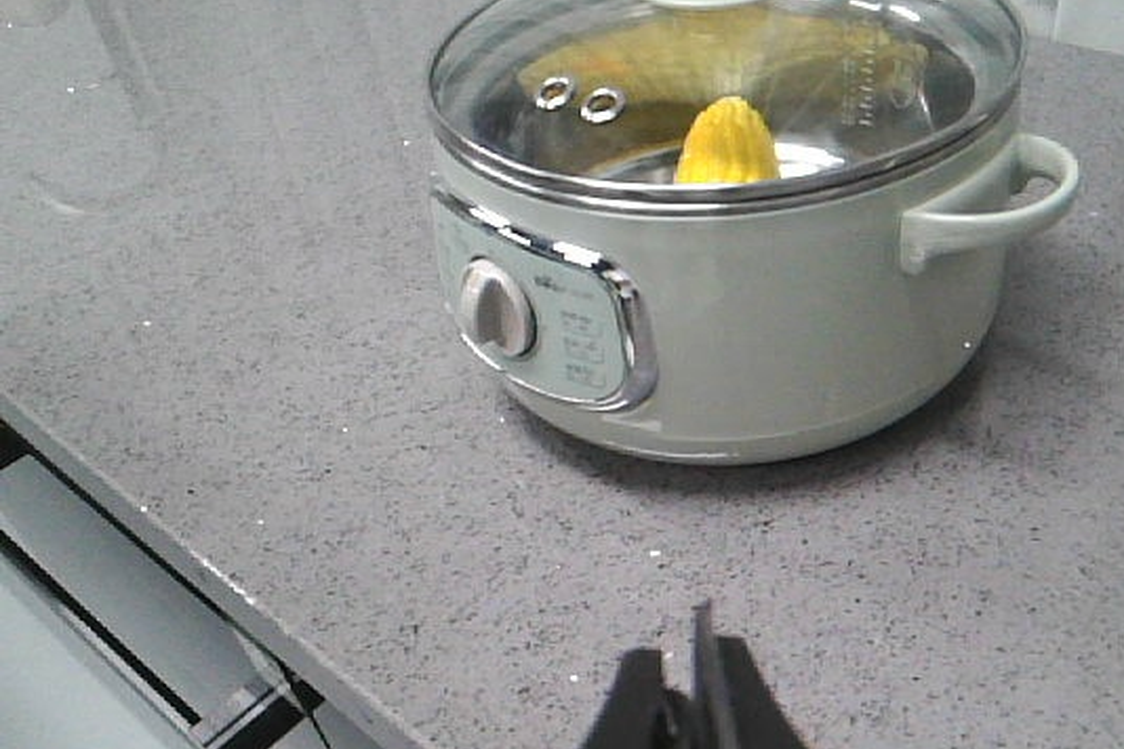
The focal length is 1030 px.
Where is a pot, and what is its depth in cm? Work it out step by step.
Position in the image: (821, 253)
Edge pixels: (434, 211), (1066, 211)
Size in pixels = 1066 - 434 = 632 px
Real size ≈ 22.9 cm
Distance = focal length · real size / size in pixels = 1030 · 22.9 / 632 = 37.3 cm
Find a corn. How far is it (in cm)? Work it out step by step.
Position in the image: (727, 148)
Edge pixels: (687, 139), (771, 139)
Size in pixels = 771 - 687 = 84 px
Real size ≈ 4.0 cm
Distance = focal length · real size / size in pixels = 1030 · 4.0 / 84 = 49.0 cm
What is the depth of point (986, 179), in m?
0.37
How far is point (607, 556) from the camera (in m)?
0.41
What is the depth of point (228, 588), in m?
0.42
